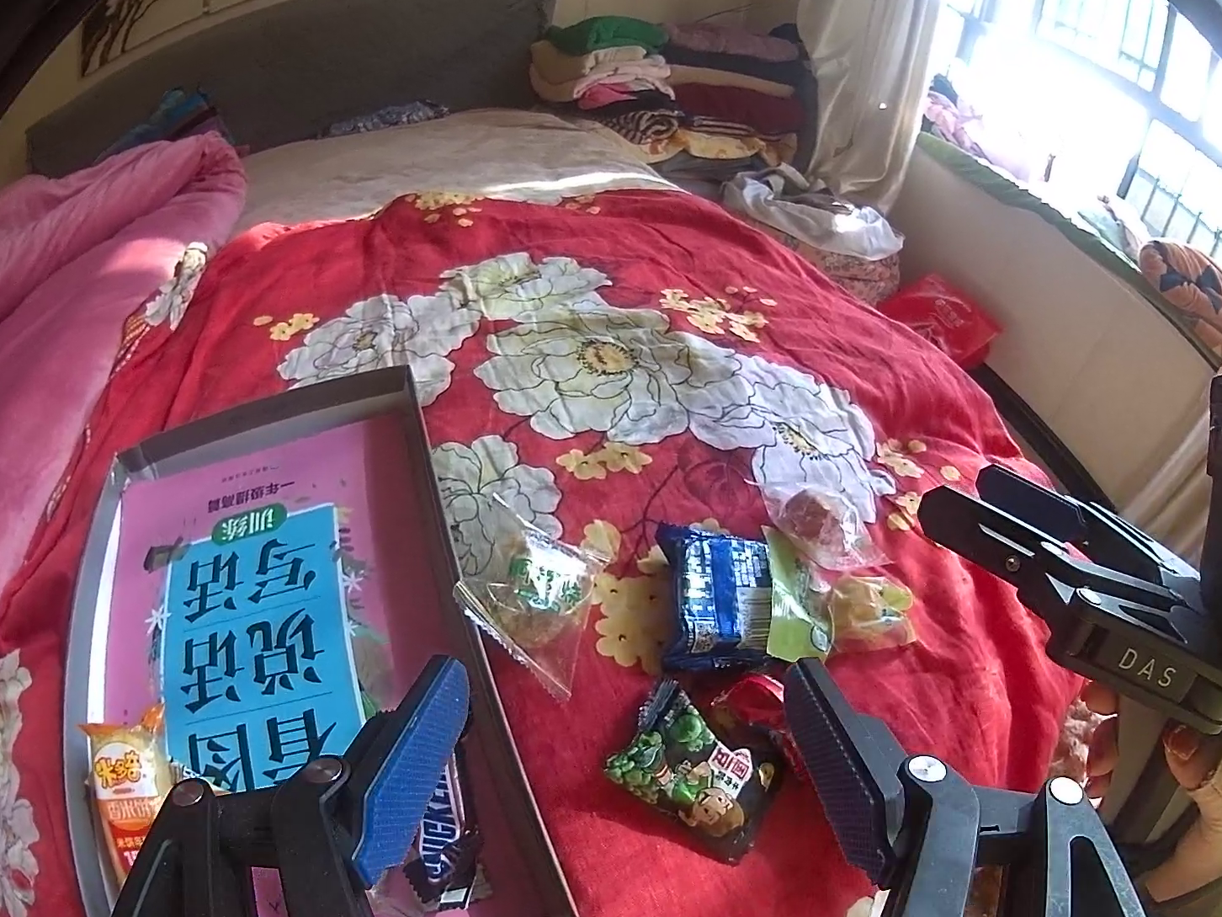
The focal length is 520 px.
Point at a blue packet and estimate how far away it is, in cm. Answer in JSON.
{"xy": [723, 574], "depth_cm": 23.4}
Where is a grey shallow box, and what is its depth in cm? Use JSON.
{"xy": [321, 407], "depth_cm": 27.5}
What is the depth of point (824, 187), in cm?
130.0
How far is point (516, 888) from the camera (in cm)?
15.9
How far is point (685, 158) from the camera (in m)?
1.311
